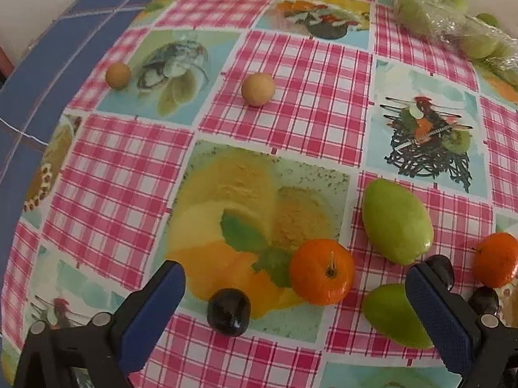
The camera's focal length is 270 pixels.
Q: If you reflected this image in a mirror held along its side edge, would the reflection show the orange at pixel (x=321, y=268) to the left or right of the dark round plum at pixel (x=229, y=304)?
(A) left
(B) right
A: (A)
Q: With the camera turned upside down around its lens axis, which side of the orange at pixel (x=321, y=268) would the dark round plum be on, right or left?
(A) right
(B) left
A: (A)
